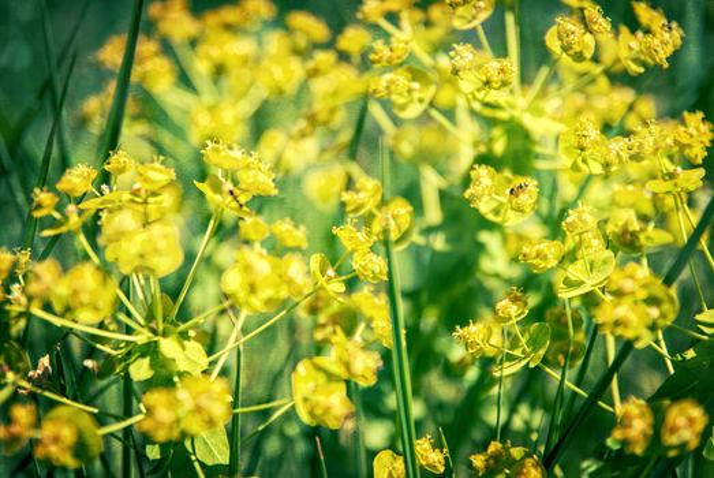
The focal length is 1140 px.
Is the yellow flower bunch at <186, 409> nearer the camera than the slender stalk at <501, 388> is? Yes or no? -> yes
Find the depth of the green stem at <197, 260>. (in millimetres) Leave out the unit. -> 256
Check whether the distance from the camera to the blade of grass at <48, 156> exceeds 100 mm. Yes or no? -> yes
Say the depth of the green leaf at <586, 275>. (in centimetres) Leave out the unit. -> 26.4
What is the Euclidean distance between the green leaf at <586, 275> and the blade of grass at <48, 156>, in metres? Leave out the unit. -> 0.132
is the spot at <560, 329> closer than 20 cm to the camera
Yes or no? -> no
